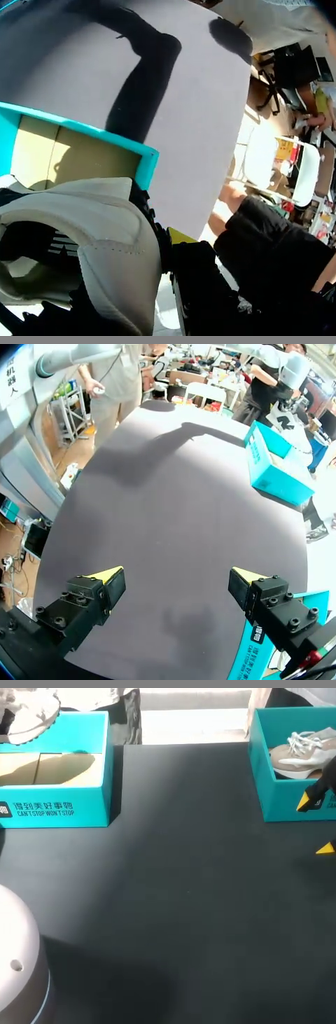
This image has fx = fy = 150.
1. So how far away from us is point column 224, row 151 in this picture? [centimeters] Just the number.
39.2
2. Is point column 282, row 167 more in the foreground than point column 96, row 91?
No.
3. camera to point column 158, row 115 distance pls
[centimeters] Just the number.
33.1
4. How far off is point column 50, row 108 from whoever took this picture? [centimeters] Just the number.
25.6
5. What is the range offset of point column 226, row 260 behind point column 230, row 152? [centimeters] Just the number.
13.6
